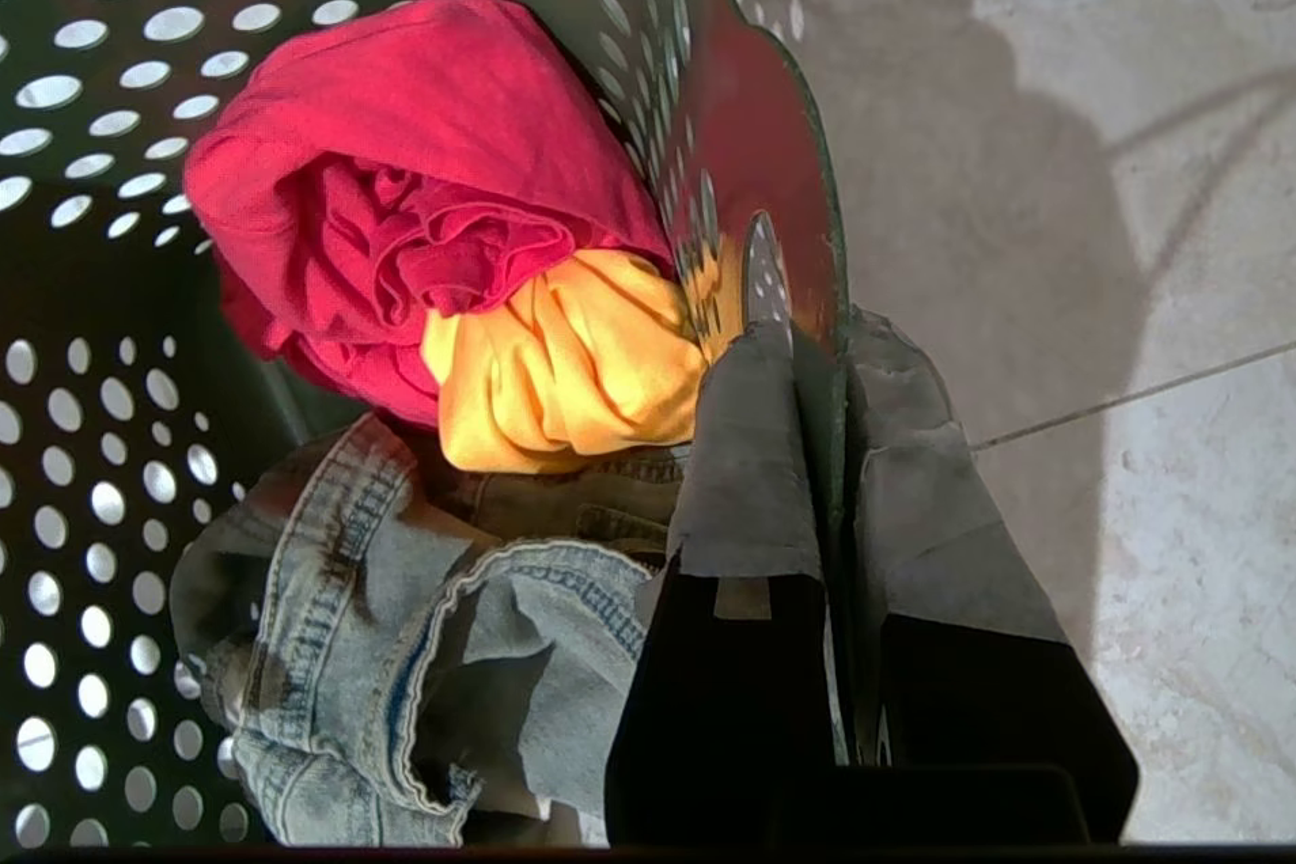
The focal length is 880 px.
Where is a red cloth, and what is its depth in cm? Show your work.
Pixel: (446, 207)
Endpoints: (300, 37), (474, 310)
Span in the image = sqrt((474 - 300)**2 + (310 - 37)**2) = 324 px
Actual span ~ 8.9 cm
Depth = focal length * actual span / span in the image = 880 * 8.9 / 324 = 24.2 cm
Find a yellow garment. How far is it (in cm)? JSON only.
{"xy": [567, 370], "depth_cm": 27.2}
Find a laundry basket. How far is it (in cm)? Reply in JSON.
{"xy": [83, 6], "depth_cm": 19.8}
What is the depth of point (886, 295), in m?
0.464
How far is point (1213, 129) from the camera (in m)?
0.446
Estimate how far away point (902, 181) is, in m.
0.455
